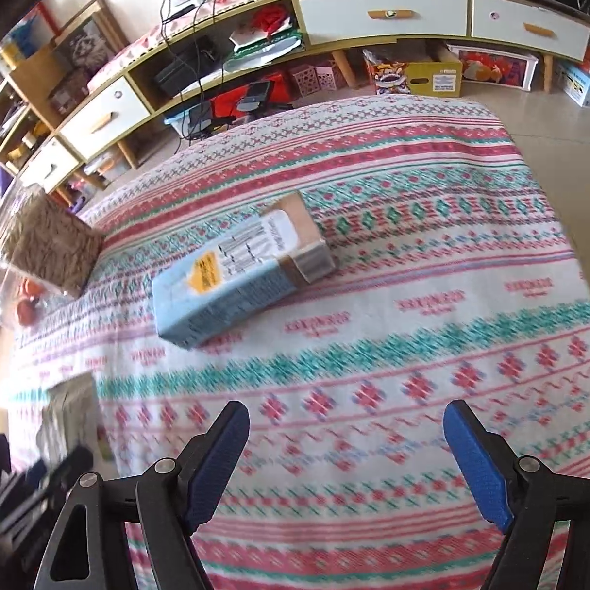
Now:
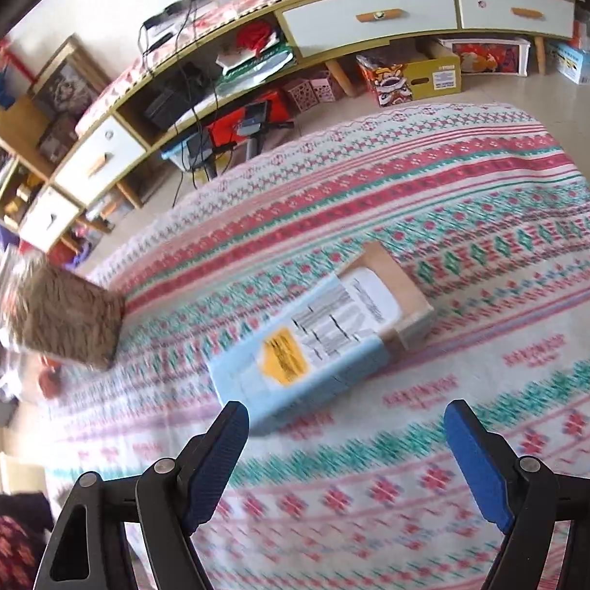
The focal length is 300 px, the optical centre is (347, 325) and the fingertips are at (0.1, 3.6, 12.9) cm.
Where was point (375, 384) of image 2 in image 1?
[280, 311]
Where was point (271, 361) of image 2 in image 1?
[196, 276]
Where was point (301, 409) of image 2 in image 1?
[213, 319]
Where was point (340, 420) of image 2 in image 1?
[247, 340]
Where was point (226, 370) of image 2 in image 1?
[163, 284]
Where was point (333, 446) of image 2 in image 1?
[238, 362]
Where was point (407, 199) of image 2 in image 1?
[344, 168]
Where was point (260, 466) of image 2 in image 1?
[179, 377]
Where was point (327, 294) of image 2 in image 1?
[248, 228]
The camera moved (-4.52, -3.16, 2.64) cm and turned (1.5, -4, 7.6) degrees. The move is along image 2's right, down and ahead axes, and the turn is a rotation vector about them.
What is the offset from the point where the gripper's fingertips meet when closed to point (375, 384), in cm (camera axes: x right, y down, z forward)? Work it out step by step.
Same point in image 1: (280, 311)
Lens distortion: small
With the camera's turn undone = (280, 311) rotated by (-1.5, 4, -7.6) degrees = (301, 326)
Parallax in x = 301 - 375 = -74 px
Pixels from centre = 301 - 347 = -46 px
Depth = (focal length · move right - pixels from centre · move ahead) / parallax = (300 · (-4.52) - (-46) · 2.64) / (-74) = (-1356 - (-121.44)) / (-74) = -1234.56 / (-74) = 16.7 cm
Right of the camera = (x - centre x) · depth / focal length = (375 - 347) · 16.7 / 300 = 1.6 cm
Down from the camera = (y - centre y) · depth / focal length = (384 - 325) · 16.7 / 300 = 3.3 cm
Offset = (right, down, depth) - fingertips = (1.6, 3.3, 16.7) - (0.1, 3.6, 12.9) = (1.5, -0.3, 3.8) cm
If I closed now, would that point be between the fingertips? no
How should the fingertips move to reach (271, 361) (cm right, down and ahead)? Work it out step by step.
Same point in image 1: (196, 276)
Lens distortion: too large to triangulate
Depth ≈ 14.4 cm
Right of the camera ≈ -3.8 cm
Down from the camera ≈ 1.7 cm
Offset = (right, down, depth) - fingertips = (-3.8, 1.7, 14.4) - (0.1, 3.6, 12.9) = (-3.9, -1.9, 1.5) cm
If I closed now, would that point be between the fingertips? no
